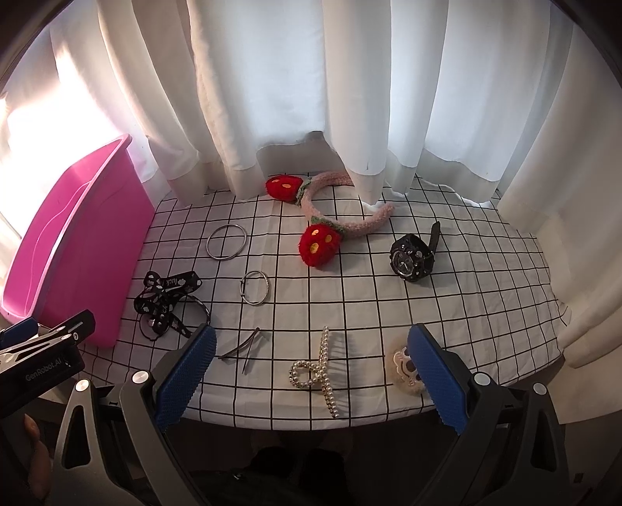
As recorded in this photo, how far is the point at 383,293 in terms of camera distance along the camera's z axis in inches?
13.08

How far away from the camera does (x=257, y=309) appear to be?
1.059 ft

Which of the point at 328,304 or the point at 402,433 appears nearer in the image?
the point at 328,304

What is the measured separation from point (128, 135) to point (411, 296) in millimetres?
537

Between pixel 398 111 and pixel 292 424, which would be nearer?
pixel 292 424

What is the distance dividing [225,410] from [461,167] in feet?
1.89

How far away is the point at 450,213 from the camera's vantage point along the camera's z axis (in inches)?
16.11

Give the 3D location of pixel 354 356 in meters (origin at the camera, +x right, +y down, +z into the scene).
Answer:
(0.054, 0.115, 0.289)

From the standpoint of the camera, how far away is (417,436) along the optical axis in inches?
30.47

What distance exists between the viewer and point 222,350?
0.960 feet

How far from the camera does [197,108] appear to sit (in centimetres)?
29.3

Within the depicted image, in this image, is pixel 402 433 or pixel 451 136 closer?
pixel 451 136

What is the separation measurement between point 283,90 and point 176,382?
41.2 centimetres

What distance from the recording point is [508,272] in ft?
1.12

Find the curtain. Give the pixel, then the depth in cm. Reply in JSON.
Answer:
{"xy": [311, 78], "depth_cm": 29.9}

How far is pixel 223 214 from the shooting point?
0.41 metres

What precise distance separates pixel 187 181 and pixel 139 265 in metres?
0.18

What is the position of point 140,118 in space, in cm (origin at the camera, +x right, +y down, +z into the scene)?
(-27.8, -24.0, 25.6)

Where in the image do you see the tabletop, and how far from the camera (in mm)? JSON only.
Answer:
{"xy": [447, 308], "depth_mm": 315}
